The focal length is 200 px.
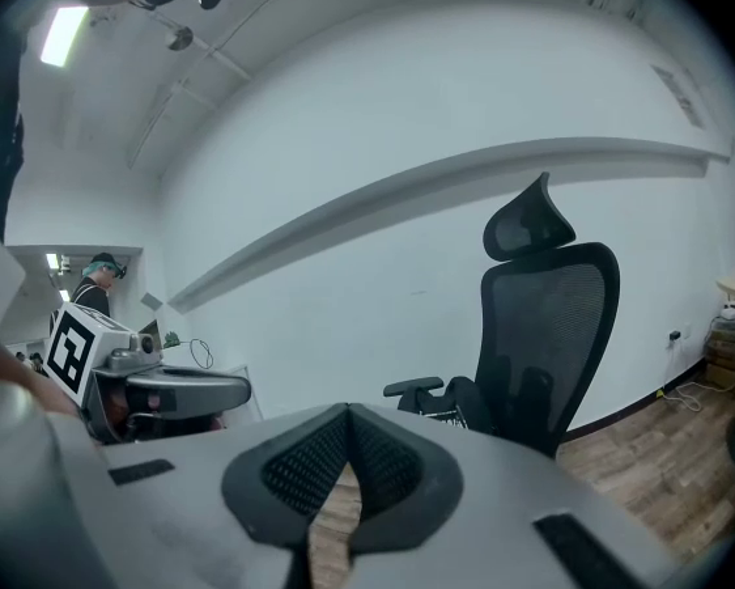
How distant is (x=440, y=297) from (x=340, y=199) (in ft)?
1.984

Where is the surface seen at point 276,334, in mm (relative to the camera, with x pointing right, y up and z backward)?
(-544, -240, -1099)

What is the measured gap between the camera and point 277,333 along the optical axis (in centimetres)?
109.4

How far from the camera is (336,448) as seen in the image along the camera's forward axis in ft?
0.284

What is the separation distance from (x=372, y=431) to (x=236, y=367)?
1489 mm

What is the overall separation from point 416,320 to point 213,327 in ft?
4.992

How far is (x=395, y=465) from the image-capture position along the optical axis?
6.6 centimetres

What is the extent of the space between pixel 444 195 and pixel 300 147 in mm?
743

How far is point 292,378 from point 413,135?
138.9 centimetres

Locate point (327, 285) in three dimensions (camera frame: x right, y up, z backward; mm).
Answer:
(-200, 43, -978)

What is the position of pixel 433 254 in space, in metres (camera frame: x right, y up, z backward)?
(0.284, 0.171, -0.823)

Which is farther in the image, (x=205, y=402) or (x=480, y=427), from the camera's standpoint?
(x=480, y=427)

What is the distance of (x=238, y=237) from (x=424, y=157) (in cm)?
103.5

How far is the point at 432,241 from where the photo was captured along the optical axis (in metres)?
0.822

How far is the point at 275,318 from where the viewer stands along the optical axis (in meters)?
1.094

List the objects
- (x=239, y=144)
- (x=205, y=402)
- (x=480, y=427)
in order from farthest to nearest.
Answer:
(x=239, y=144) > (x=480, y=427) > (x=205, y=402)

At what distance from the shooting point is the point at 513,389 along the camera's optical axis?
1.461 feet

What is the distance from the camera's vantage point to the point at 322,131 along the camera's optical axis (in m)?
0.797

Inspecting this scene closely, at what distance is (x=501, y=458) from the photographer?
50mm

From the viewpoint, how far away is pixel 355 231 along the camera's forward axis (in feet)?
3.025

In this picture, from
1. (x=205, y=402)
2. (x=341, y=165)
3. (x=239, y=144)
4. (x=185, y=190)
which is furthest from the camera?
(x=185, y=190)

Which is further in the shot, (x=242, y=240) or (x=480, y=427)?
(x=242, y=240)

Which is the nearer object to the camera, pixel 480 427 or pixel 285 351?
pixel 480 427
